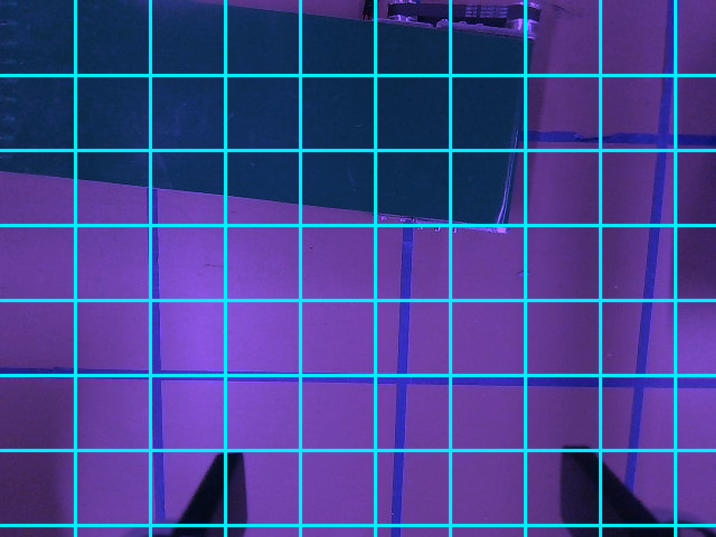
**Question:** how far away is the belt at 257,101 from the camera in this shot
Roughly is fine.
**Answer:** 42 cm

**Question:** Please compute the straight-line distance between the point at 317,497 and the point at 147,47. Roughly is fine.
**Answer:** 45 cm

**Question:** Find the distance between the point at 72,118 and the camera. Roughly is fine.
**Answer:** 42 cm

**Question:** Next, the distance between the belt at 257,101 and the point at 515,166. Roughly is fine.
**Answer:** 22 cm

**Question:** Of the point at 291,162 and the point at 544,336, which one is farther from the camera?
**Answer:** the point at 544,336

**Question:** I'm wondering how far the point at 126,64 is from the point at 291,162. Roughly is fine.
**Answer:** 15 cm

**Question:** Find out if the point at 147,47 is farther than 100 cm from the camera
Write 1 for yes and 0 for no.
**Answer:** 0

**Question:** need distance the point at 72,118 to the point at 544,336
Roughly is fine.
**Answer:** 47 cm

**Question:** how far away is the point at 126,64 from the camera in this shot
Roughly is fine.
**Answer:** 41 cm

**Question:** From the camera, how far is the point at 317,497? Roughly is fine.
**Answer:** 54 cm

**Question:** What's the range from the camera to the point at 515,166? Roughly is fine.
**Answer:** 43 cm

